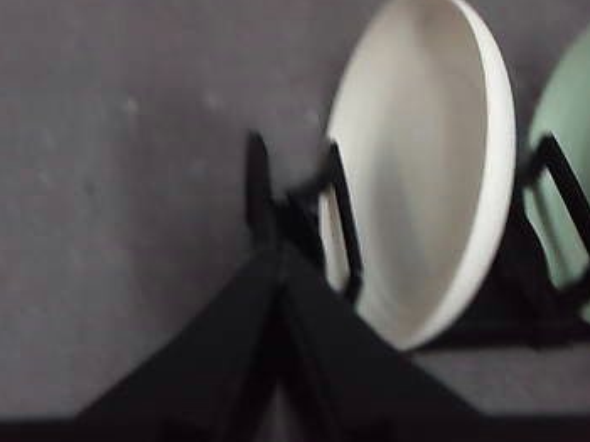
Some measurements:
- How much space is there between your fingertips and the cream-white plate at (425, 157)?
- The cream-white plate at (425, 157) is 33.1 cm away.
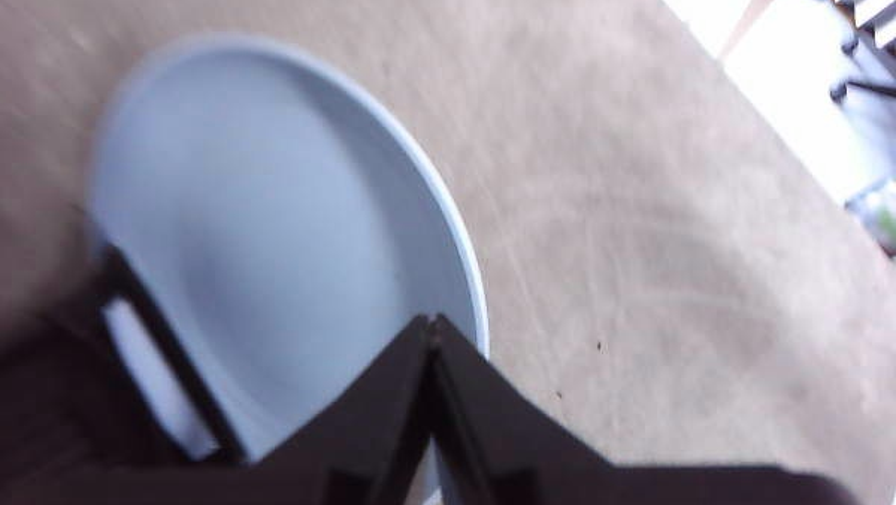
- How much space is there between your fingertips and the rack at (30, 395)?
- The rack at (30, 395) is 26.7 cm away.
